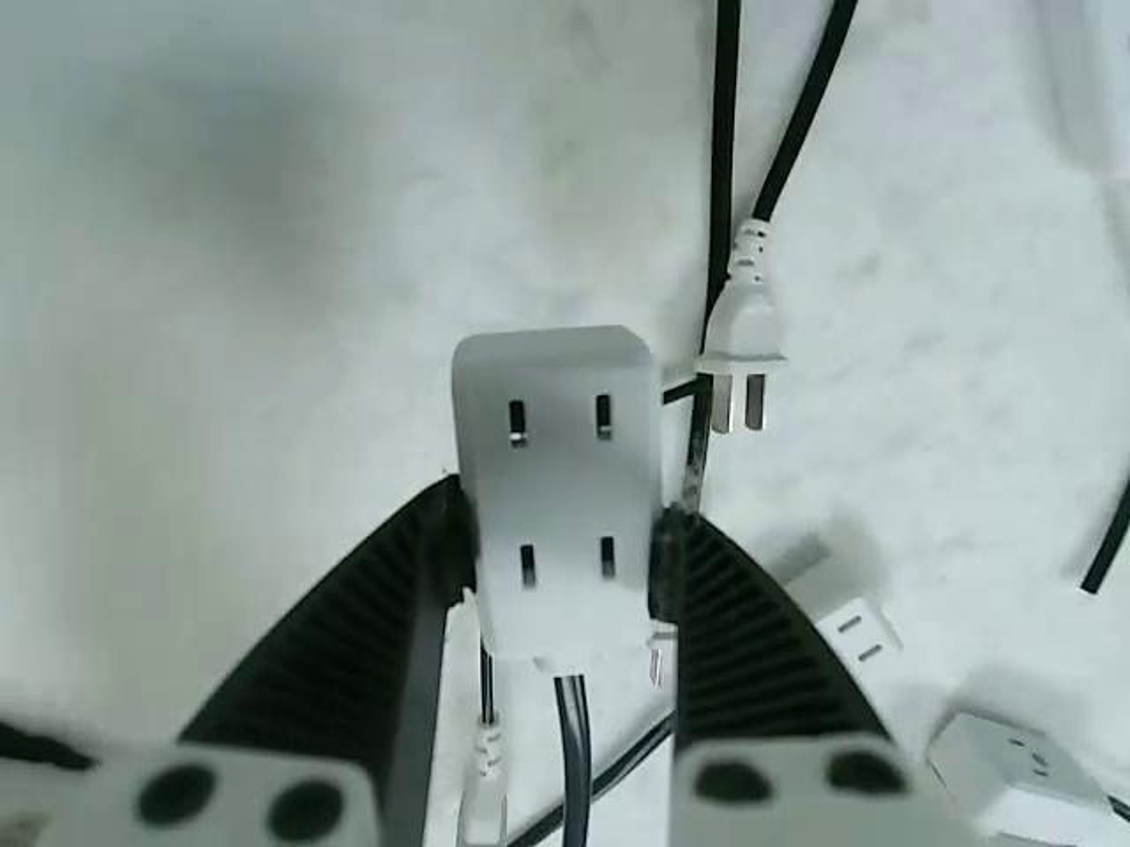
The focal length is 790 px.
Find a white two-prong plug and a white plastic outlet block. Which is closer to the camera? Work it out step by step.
White two-prong plug: at (738, 357), depth ≈ 21.6 cm
White plastic outlet block: at (555, 404), depth ≈ 12.3 cm
Depths: 12.3 < 21.6
Closer: white plastic outlet block
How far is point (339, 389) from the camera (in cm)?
20.9
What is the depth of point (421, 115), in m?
0.193
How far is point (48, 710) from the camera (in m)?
0.221
